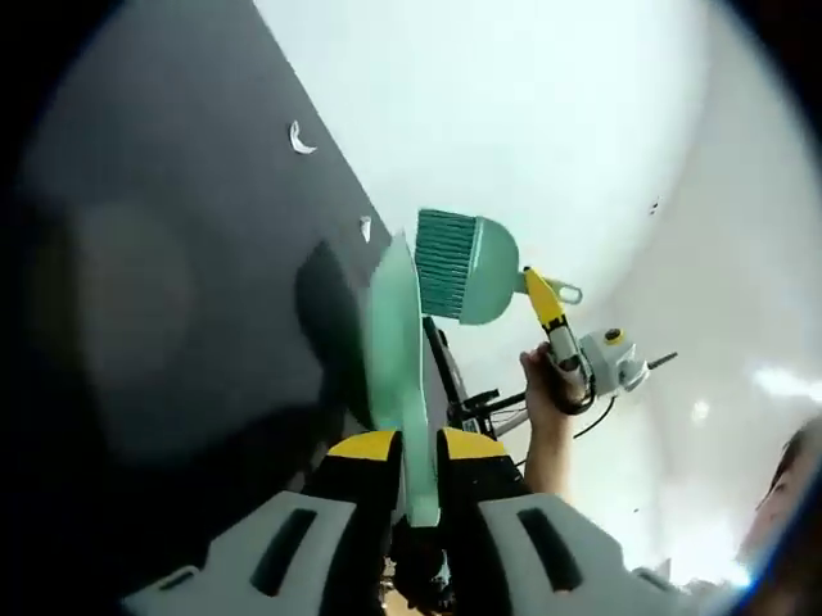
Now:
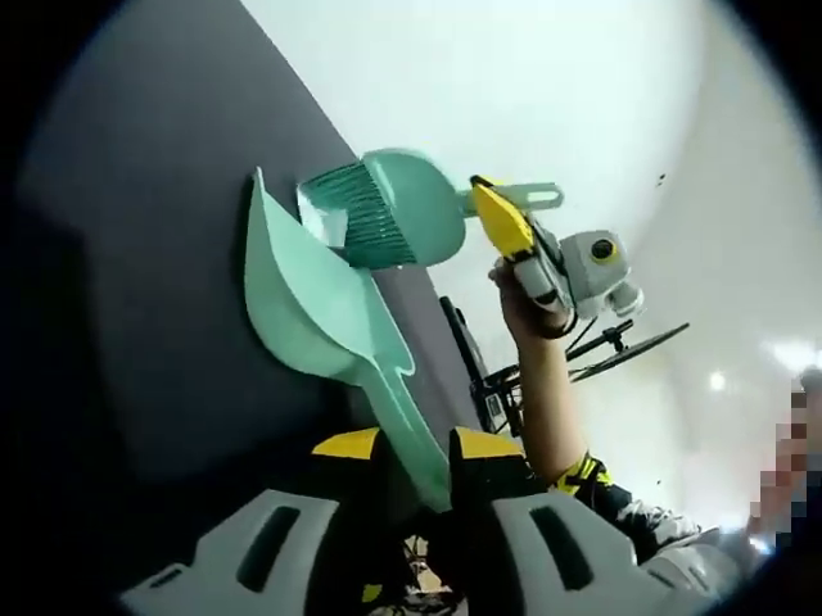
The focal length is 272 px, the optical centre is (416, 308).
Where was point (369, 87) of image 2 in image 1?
[368, 96]
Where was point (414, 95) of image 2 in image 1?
[412, 108]
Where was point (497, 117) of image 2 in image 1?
[494, 137]
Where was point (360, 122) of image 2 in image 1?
[356, 131]
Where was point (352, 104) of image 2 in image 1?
[350, 112]
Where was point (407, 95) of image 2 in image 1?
[406, 108]
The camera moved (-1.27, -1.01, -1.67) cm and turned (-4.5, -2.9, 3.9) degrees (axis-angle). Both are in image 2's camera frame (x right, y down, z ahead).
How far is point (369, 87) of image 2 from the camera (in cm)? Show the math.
In image 1: (368, 96)
Lens distortion: too large to triangulate
Depth ~ 45.1 cm
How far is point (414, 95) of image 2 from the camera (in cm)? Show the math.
In image 1: (412, 108)
Lens distortion: too large to triangulate
Depth ~ 49.8 cm
